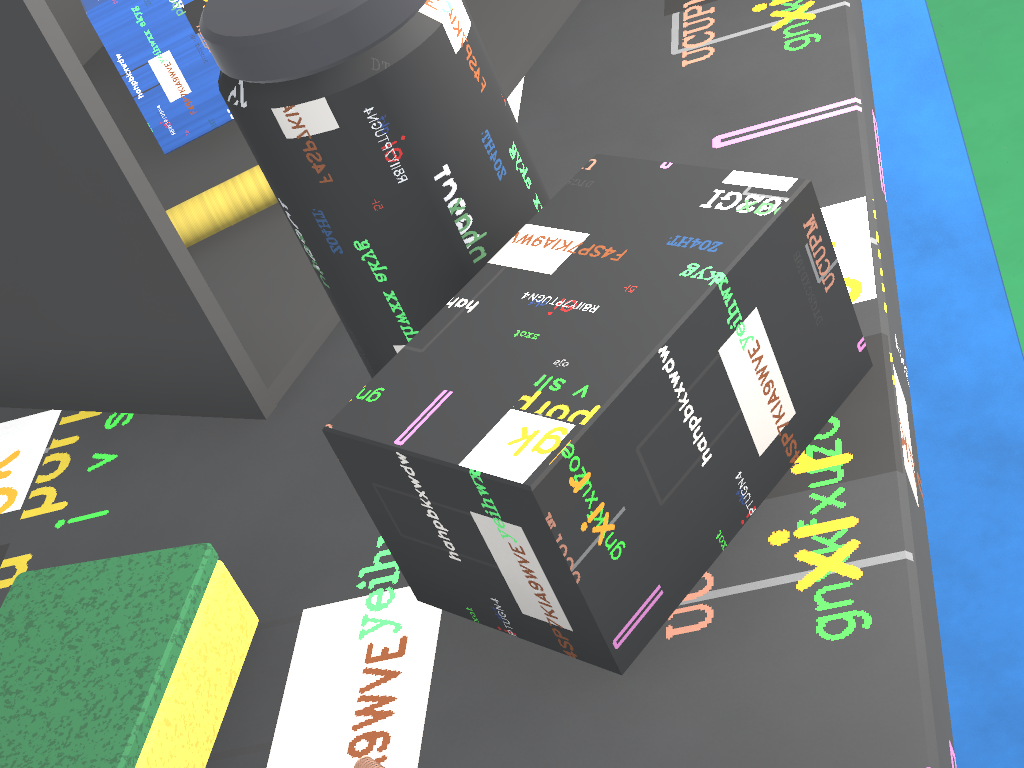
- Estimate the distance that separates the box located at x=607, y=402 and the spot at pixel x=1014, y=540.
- 0.970 meters
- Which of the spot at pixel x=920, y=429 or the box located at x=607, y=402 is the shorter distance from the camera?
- the box located at x=607, y=402
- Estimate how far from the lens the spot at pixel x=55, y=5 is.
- 0.913 meters
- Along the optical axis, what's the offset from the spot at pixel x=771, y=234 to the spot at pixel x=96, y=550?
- 0.118 meters
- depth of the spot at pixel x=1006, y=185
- 2.178 meters
